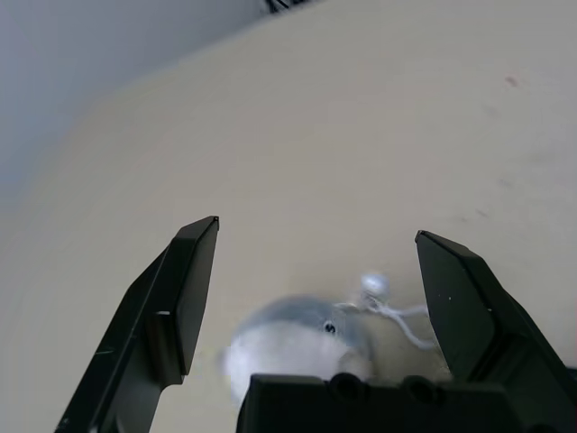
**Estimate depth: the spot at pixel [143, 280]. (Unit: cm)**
8.8 cm

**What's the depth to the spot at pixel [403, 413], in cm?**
5.6 cm

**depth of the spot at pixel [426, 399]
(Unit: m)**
0.060 m

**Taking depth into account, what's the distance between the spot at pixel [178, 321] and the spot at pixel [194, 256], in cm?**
2.1 cm

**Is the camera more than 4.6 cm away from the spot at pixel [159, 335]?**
yes

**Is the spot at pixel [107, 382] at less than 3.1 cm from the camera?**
no

